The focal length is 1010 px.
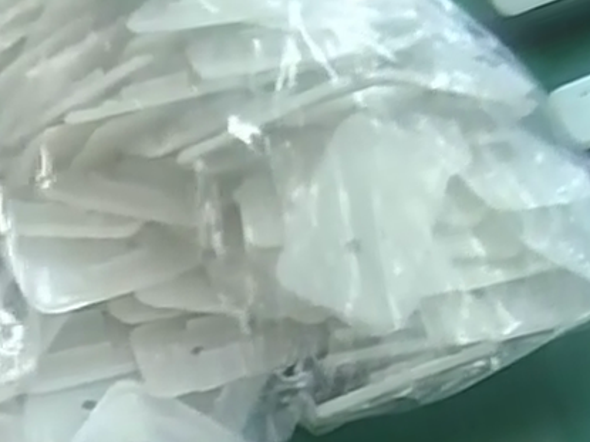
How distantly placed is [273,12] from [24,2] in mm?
117

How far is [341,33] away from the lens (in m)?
0.367

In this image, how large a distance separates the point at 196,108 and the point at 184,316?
0.262 feet

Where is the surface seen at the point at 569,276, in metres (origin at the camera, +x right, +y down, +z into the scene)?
(0.095, 0.019, 0.349)

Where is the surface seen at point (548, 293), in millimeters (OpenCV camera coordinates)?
(87, 25, 347)

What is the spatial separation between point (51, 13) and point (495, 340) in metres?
0.217

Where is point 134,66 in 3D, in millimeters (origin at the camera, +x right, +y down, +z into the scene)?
(-60, -58, 374)

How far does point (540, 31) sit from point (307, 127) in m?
0.224

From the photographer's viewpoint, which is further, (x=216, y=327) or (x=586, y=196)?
(x=216, y=327)

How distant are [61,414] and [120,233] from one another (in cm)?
6.8

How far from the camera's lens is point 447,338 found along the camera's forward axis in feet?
1.133

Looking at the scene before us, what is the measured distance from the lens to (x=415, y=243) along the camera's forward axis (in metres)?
0.348

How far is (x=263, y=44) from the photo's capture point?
1.165ft

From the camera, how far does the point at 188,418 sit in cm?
36.2

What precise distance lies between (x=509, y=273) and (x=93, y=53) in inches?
6.87

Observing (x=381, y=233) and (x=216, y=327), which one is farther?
(x=216, y=327)

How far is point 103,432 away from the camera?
353 millimetres

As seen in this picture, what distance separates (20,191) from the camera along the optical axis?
0.381 metres

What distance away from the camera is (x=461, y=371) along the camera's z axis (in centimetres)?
34.1

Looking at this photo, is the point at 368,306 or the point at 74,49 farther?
the point at 74,49

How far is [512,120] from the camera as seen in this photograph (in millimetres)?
385
